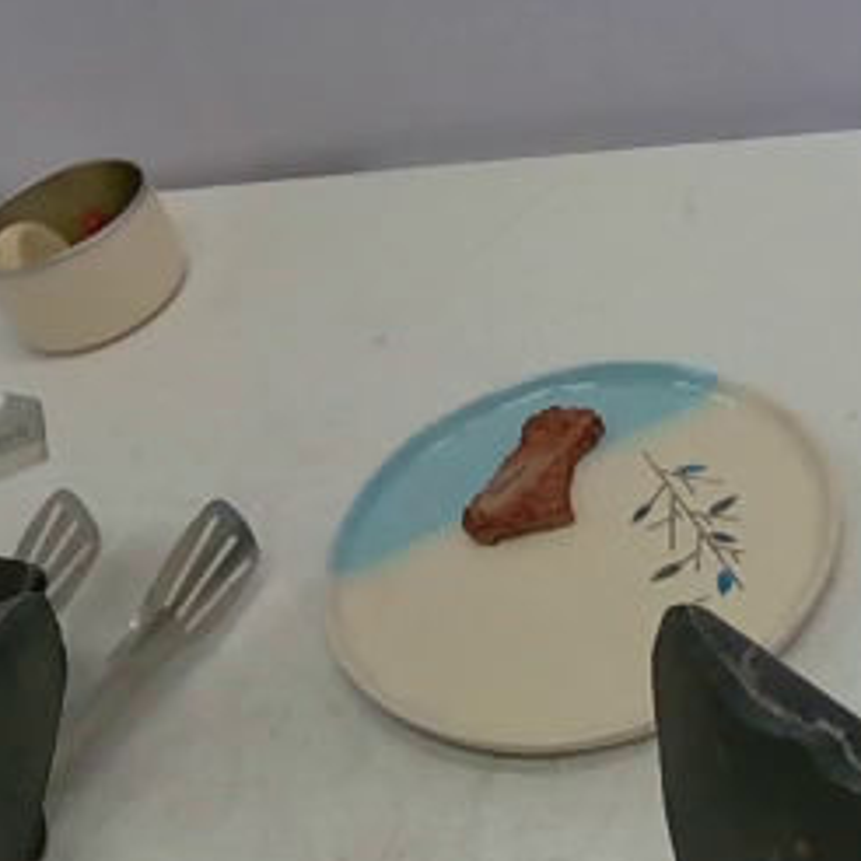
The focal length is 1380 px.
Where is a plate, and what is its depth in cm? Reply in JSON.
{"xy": [498, 649], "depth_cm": 52.2}
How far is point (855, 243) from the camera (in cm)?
65.1
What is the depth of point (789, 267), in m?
0.654
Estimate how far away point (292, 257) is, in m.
0.809
